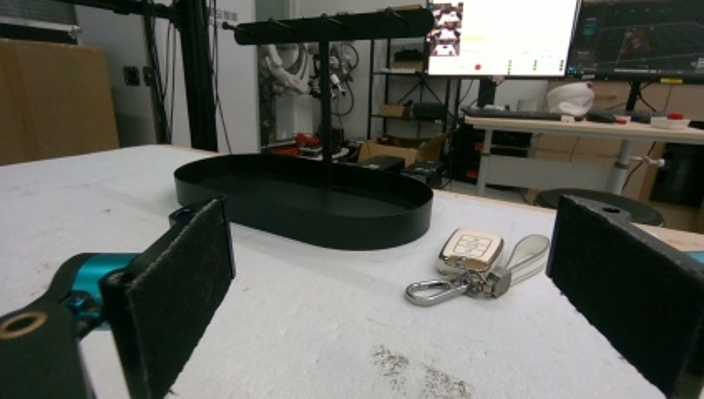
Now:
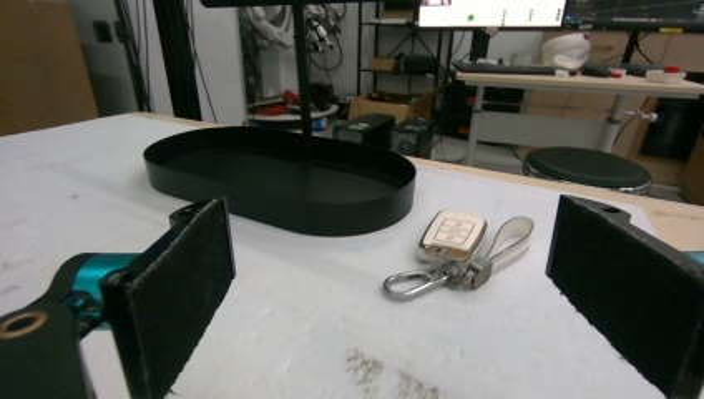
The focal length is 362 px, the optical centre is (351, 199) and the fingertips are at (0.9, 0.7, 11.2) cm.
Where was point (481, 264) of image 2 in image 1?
[500, 273]
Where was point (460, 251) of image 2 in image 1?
[480, 263]
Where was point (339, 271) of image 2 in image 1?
[362, 279]
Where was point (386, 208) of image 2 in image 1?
[405, 225]
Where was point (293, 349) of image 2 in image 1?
[321, 344]
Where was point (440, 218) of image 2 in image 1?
[458, 234]
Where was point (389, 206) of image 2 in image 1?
[408, 224]
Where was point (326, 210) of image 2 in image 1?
[348, 224]
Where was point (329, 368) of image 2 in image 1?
[357, 361]
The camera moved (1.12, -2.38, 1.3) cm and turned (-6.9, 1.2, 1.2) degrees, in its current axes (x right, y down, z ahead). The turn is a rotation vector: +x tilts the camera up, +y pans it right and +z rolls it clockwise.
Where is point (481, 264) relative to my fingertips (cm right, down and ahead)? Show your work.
Match in image 1: (500, 273)
Lens distortion: small
Corrected for the turn = (500, 273) rotated by (6.9, -1.2, -1.2) degrees = (490, 225)
Disparity in y = 225 - 264 = -39 px
Pixels from centre = 225 - 199 = 26 px
Depth = (focal length * move down - pixels from centre * move ahead) / disparity = (362 * (-2.38) - 26 * 1.3) / (-39) = (-861.56 - 33.8) / (-39) = -895.36 / (-39) = 23.0 cm
Right of the camera = (x - centre x) * depth / focal length = (481 - 351) * 23.0 / 362 = 8.3 cm
Down from the camera = (y - centre y) * depth / focal length = (264 - 199) * 23.0 / 362 = 4.1 cm
From the fingertips = (right, down, depth) - fingertips = (8.3, 4.1, 23.0) - (0.9, 0.7, 11.2) = (7.4, 3.4, 11.8) cm
Is that point where the fingertips would close? no
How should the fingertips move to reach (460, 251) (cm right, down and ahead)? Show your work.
Match in image 1: (480, 263)
Lens distortion: small
Corrected for the turn = (480, 263) rotated by (6.9, -1.2, -1.2) degrees = (471, 216)
Disparity in y = 216 - 251 = -35 px
Pixels from centre = 216 - 199 = 17 px
Depth = (focal length * move down - pixels from centre * move ahead) / disparity = (362 * (-2.38) - 17 * 1.3) / (-35) = (-861.56 - 22.1) / (-35) = -883.66 / (-35) = 25.2 cm
Right of the camera = (x - centre x) * depth / focal length = (460 - 351) * 25.2 / 362 = 7.6 cm
Down from the camera = (y - centre y) * depth / focal length = (251 - 199) * 25.2 / 362 = 3.6 cm
From the fingertips = (right, down, depth) - fingertips = (7.6, 3.6, 25.2) - (0.9, 0.7, 11.2) = (6.7, 2.9, 14.0) cm
Is that point where the fingertips would close? no
